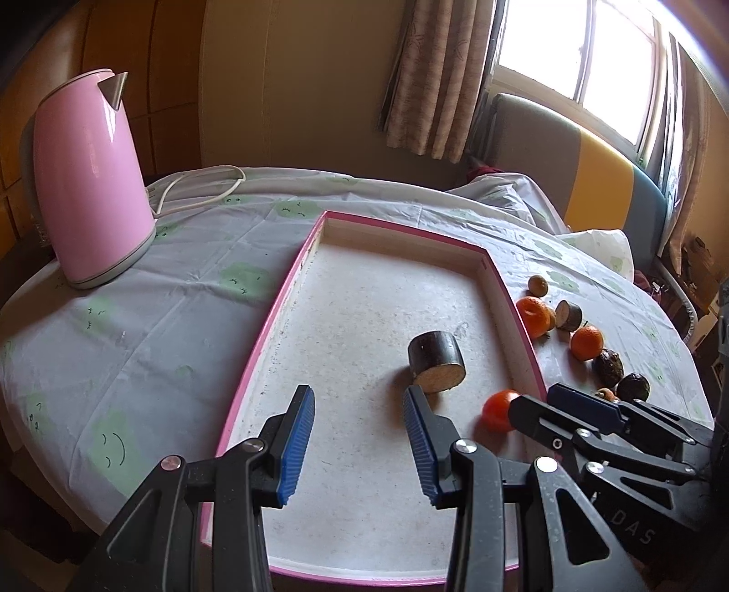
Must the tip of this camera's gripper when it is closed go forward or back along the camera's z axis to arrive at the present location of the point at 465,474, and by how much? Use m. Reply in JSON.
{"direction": "back", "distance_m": 0.064}

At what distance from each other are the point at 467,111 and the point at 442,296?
3.176 ft

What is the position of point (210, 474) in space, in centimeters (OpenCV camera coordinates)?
(-4.3, 4.5, 6.4)

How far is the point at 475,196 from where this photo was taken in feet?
2.27

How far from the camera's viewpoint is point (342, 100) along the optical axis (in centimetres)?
97.0

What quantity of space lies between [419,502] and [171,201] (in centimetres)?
48.9

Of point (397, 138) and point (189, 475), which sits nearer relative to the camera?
point (189, 475)

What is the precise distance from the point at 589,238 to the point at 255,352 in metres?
0.82

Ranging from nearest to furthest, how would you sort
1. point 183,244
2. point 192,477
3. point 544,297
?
point 192,477 → point 183,244 → point 544,297

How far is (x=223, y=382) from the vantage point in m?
0.16

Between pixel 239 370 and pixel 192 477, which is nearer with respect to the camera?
pixel 192 477

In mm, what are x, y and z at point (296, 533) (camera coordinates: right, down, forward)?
(-31, 107, 107)

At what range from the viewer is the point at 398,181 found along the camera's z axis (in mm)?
1173

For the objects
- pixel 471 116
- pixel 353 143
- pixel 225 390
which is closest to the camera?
pixel 225 390

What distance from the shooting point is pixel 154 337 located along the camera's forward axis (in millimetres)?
178

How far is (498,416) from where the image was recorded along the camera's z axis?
157 mm

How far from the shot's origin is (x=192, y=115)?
3.331 feet

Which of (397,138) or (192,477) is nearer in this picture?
(192,477)

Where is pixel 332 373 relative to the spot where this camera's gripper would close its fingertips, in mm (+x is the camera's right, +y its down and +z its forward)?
(-17, 1, 48)

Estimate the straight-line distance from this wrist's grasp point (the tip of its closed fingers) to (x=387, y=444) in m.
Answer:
0.05

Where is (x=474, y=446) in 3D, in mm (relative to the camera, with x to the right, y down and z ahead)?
(36, 40, 75)

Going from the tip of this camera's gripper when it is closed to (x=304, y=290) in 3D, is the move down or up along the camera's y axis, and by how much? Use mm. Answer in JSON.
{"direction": "up", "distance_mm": 58}

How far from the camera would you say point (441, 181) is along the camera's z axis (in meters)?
1.09

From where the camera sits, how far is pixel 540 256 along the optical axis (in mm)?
372

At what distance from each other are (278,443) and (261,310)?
14.9 centimetres

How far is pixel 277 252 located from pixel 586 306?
1.356ft

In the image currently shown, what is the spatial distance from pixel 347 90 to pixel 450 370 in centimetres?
129.1
